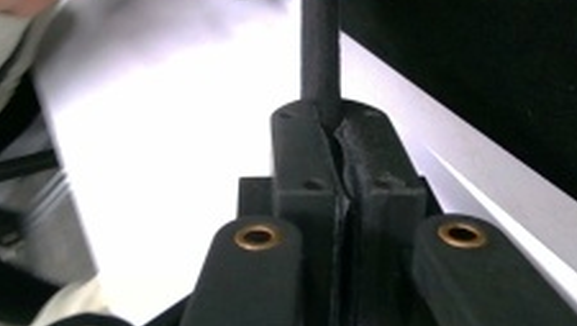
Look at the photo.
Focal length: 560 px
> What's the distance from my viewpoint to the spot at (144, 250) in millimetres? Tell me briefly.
Somewhere near 265mm.
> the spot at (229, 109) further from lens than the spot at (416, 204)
yes
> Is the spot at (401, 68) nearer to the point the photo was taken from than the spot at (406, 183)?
no
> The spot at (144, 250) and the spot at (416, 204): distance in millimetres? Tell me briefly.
208mm
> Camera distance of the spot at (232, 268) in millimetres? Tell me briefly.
67mm, roughly.
